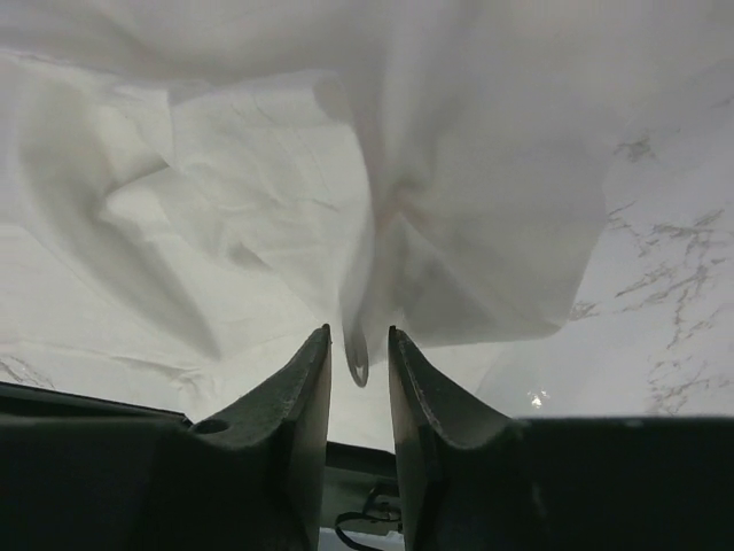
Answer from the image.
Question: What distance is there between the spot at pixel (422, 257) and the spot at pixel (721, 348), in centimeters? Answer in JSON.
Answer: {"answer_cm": 16.7}

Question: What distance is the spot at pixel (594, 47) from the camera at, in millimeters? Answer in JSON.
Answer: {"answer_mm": 139}

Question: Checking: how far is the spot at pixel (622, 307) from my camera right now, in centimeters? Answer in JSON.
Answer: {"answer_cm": 21.2}

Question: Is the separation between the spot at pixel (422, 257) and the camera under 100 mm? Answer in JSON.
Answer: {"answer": false}

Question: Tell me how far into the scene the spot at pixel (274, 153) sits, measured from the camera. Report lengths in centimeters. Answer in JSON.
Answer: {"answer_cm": 16.2}

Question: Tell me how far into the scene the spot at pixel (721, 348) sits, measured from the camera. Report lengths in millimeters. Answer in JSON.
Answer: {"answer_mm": 227}

